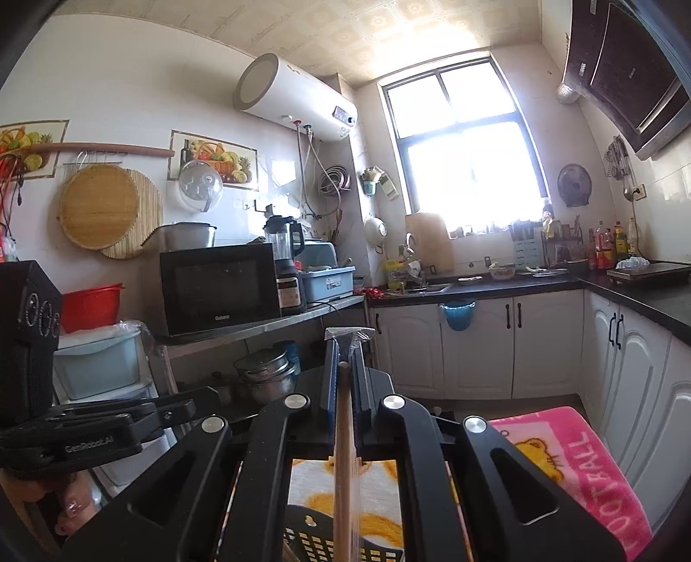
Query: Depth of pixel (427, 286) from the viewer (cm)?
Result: 170.2
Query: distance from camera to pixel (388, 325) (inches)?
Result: 61.2
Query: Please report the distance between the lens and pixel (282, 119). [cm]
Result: 143.6
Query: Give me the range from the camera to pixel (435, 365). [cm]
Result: 141.6
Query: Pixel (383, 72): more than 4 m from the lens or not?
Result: no
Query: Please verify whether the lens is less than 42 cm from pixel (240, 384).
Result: no
